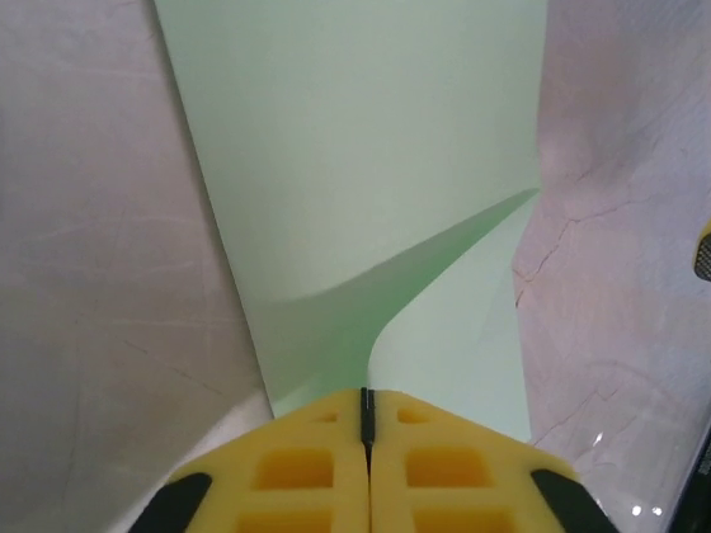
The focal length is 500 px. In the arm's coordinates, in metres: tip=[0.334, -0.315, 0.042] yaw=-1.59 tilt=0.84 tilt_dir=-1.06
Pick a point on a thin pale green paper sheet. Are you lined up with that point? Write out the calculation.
Thin pale green paper sheet: pixel (356, 64)
Where the gripper would land if lowered straight down: (297, 386)
Error right in the image ≈ 0.016 m
Error up in the image ≈ 0.071 m
Image right, in the arm's axes = (cos(yaw), sin(yaw)) = (cos(-1.59), sin(-1.59)) = (-0.019, -1.000)
Image up, in the arm's axes = (-sin(yaw), cos(yaw)) = (1.000, -0.019)
Move = error right * image right + error up * image up = 0.016 * (-0.019, -1.000) + 0.071 * (1.000, -0.019) = (0.071, -0.017) m
Target = tip + move = (0.334, -0.315) + (0.071, -0.017) = (0.405, -0.332) m
Distance to move = sqrt(0.071^2 + (-0.017)^2) = 0.073 m
Lined up (within 0.02 m)? 0.073 >= 0.02, so no
